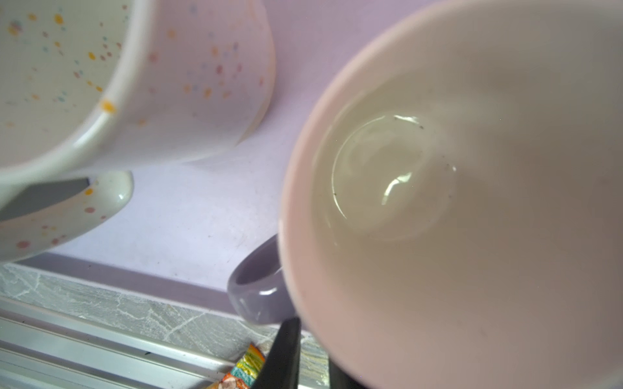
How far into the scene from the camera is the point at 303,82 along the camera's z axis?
0.400ft

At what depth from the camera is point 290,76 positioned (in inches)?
4.80

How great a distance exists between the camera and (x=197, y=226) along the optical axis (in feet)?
0.475

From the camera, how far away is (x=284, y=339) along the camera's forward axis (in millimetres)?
74

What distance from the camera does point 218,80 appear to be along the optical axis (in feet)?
0.198

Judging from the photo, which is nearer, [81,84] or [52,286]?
[81,84]

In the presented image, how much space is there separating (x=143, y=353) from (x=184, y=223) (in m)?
0.116

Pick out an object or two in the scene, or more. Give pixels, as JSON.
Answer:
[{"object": "lavender mug", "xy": [455, 202]}]

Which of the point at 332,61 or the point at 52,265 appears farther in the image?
the point at 52,265

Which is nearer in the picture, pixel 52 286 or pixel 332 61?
pixel 332 61

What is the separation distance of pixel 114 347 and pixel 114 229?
3.84 inches

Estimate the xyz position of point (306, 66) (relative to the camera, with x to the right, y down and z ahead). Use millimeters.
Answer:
(-3, -64, 120)

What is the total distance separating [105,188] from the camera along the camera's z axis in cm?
10.0

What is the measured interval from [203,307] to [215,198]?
0.218 ft

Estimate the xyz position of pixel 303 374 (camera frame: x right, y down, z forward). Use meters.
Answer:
(-0.006, 0.128, 0.163)

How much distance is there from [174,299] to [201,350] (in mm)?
54

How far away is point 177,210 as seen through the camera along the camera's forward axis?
144 mm

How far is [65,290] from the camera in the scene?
0.552ft
